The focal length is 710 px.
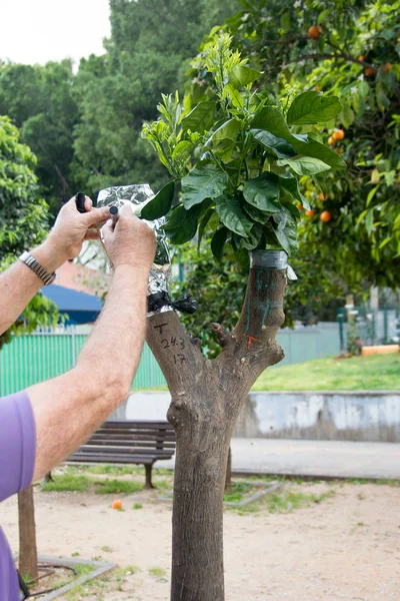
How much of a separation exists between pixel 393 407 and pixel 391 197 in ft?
19.3

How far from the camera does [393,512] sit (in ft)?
22.5

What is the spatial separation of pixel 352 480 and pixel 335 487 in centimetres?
37

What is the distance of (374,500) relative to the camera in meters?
7.38

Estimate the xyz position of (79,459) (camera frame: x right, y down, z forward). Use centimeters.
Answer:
(-148, 195, 879)

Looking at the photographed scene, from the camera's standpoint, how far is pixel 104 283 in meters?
13.5

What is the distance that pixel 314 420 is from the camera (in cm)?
1158

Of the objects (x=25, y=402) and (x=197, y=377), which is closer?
(x=25, y=402)

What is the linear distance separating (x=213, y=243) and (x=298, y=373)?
15049 mm

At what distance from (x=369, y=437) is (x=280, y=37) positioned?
6.96 m

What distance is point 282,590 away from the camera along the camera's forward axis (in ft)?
15.5

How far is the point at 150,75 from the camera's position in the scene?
20.9 meters

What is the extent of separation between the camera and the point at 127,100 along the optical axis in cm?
2127

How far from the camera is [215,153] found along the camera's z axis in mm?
2297

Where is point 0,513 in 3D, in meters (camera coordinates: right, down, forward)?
(-2.09, 2.22, 7.47)

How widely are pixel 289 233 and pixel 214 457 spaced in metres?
0.80

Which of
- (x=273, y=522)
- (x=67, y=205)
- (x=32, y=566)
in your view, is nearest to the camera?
(x=67, y=205)

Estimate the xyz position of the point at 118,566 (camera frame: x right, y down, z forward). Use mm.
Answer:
(-610, 1987, 5340)

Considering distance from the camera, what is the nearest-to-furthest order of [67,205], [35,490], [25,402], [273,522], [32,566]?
[25,402]
[67,205]
[32,566]
[273,522]
[35,490]

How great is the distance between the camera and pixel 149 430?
8.78 metres

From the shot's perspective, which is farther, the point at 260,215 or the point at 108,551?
the point at 108,551

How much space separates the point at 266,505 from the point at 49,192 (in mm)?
17967

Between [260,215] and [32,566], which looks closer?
[260,215]
